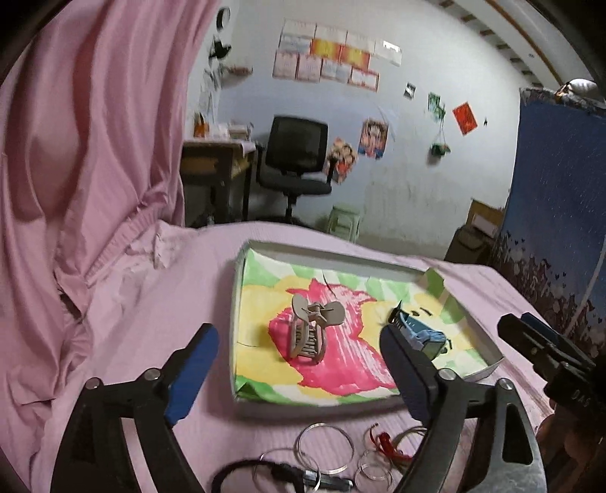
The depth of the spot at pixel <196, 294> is 0.8 ft.
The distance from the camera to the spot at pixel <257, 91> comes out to 5.1 ft.
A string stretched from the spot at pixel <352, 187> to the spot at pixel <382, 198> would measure 1.1 ft.
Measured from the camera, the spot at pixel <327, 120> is 5.7 ft away.
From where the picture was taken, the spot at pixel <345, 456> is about 0.4 ft away.
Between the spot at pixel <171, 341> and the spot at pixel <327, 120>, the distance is 6.7 ft.
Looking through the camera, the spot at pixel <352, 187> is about 6.7 ft away.
